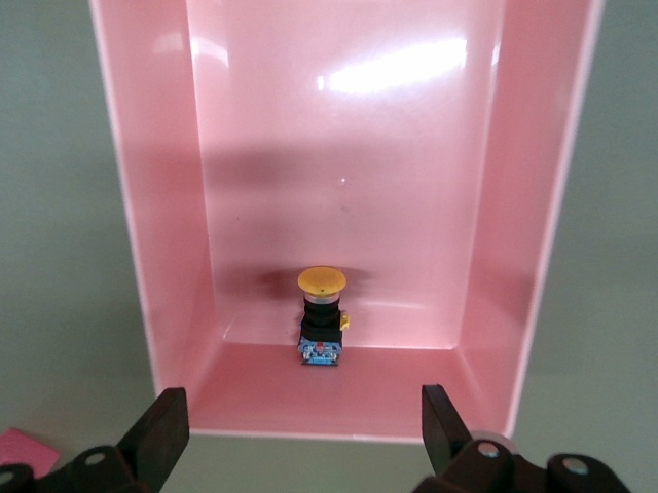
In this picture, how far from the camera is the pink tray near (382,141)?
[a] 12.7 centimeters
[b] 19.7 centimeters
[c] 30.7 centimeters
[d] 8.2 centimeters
c
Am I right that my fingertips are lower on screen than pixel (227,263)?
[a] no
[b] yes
b
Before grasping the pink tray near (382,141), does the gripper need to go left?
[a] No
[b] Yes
a
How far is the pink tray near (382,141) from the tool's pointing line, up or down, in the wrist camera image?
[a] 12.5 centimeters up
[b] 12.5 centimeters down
a
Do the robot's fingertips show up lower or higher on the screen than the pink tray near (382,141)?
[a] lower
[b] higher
a
